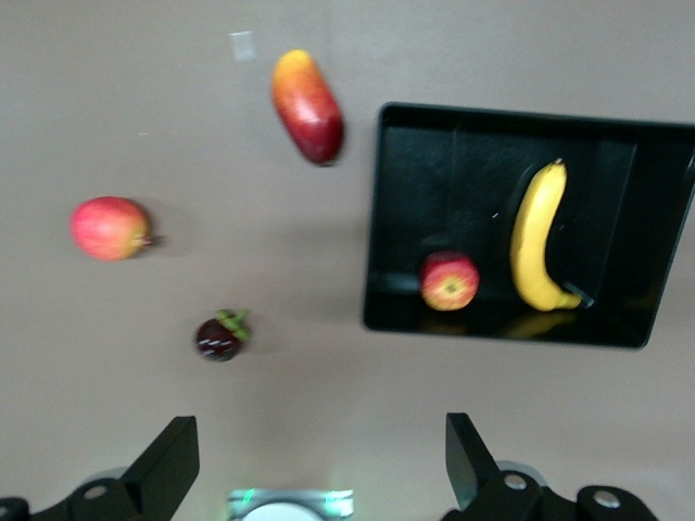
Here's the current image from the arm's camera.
Prompt: Quick sanity check: the surface at (247, 47) more than 30 cm out from the camera? True or false?
Response: True

Prompt: Quick sanity check: the surface at (652, 276) more than 30 cm out from the camera? True or false?
Response: True

Prompt: Quick sanity check: the surface at (520, 71) more than 20 cm out from the camera? True or false?
Response: True

Prompt: Quick sanity check: the surface at (148, 419) more than 40 cm out from the camera? True or false?
Response: True

